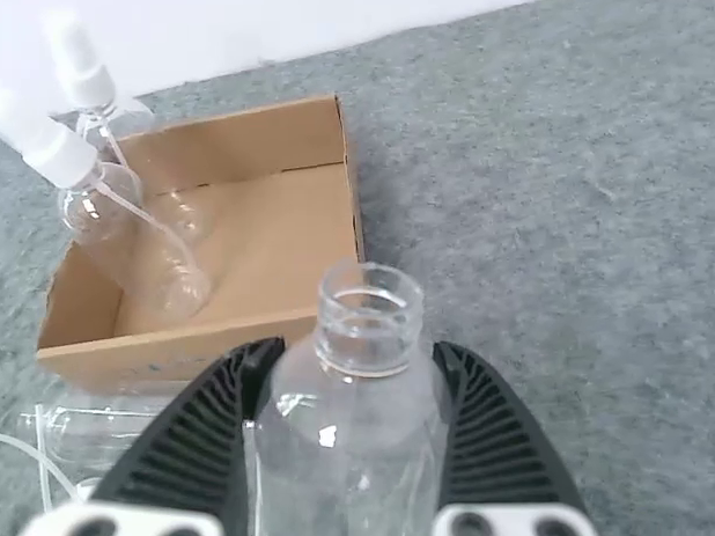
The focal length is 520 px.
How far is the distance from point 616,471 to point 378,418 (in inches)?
6.82

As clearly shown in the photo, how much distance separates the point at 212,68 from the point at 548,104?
0.911ft

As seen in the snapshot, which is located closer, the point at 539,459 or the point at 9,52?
the point at 539,459

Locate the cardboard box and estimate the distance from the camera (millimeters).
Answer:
(274,148), 343 millimeters

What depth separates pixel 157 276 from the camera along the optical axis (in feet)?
1.045

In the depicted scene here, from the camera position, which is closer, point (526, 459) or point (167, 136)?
point (526, 459)

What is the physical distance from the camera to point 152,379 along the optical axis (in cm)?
27.3

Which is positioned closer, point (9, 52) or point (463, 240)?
point (463, 240)

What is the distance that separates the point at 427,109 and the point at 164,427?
0.362 m

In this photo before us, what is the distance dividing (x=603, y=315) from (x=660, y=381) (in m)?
0.042

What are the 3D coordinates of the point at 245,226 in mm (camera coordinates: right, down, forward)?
(-77, -29, 359)

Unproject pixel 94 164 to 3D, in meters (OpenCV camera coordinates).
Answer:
(-0.116, -0.045, 0.232)

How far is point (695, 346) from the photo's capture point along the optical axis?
10.16 inches

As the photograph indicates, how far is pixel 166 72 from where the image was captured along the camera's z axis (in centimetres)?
44.3

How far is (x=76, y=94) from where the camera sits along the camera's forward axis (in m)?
0.253

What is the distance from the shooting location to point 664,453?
23.1 centimetres

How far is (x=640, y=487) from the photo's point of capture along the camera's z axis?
0.224 metres

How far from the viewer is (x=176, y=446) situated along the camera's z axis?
0.300 ft
